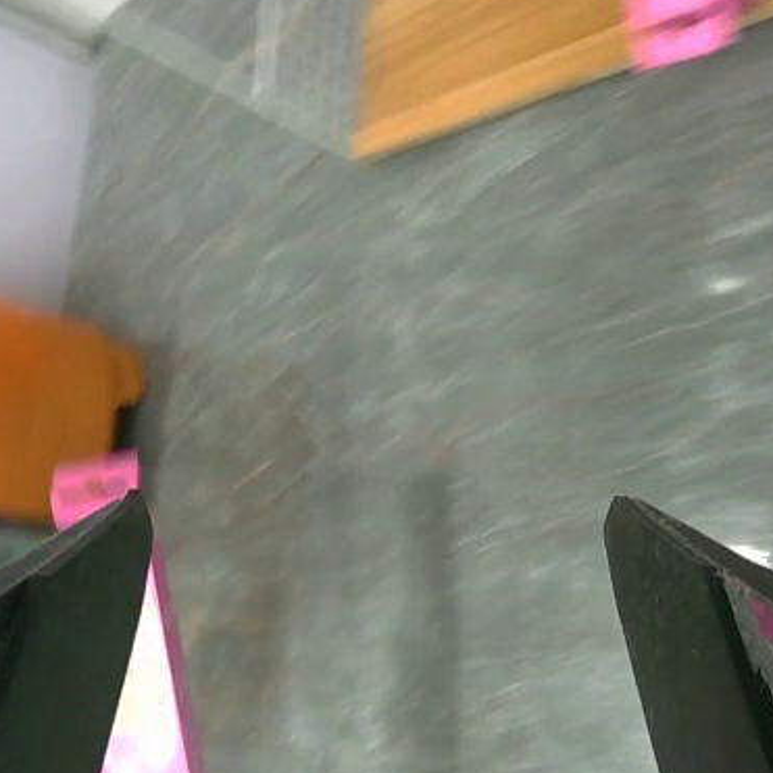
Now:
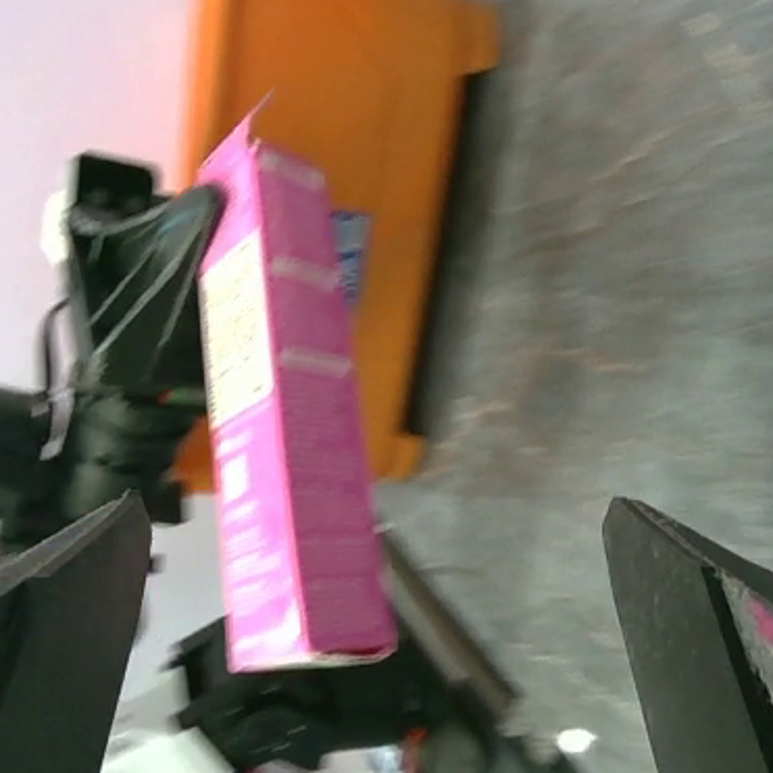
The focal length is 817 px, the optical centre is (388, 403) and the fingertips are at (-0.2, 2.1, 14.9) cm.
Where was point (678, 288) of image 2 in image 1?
[294, 565]
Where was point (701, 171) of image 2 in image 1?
[297, 487]
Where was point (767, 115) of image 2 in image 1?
[334, 455]
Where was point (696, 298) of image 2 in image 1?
[306, 572]
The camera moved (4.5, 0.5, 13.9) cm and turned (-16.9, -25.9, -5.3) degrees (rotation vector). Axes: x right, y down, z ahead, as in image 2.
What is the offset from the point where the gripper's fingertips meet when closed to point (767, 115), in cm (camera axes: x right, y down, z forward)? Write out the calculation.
In image 1: (334, 455)
Lens distortion: small
Without the rotation = (334, 455) rotated by (16.9, 25.9, 5.3) degrees = (733, 214)
Disparity in y = 214 - 115 = 99 px
Pixels from centre = 214 - 403 = -189 px
Depth = (focal length × move down - pixels from centre × move ahead) / disparity = (817 × 0.5 - (-189) × 13.9) / 99 = (408.5 - (-2627.1)) / 99 = 3035.6 / 99 = 30.7 cm
Right of the camera ≈ 14.4 cm
Down from the camera ≈ -11.0 cm
Offset = (right, down, depth) - fingertips = (14.4, -11.0, 30.7) - (-0.2, 2.1, 14.9) = (14.6, -13.1, 15.8) cm
Would closing now pinch that exact spot? no
